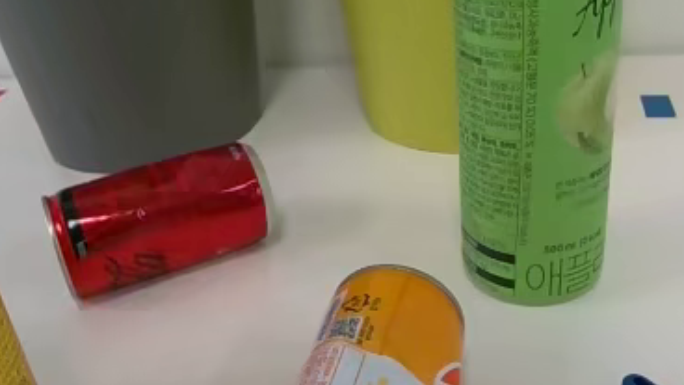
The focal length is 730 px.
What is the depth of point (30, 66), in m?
0.457
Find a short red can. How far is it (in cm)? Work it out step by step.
Location: (132, 225)
Opposite edges: (58, 249), (266, 184)
Span in pixels = √((266 - 58)² + (249 - 184)²) = 218 px
Real span ≈ 10.1 cm
Distance = focal length · real span / span in pixels = 730 · 10.1 / 218 = 33.8 cm
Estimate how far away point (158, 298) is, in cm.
35.5
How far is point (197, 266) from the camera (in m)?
0.375
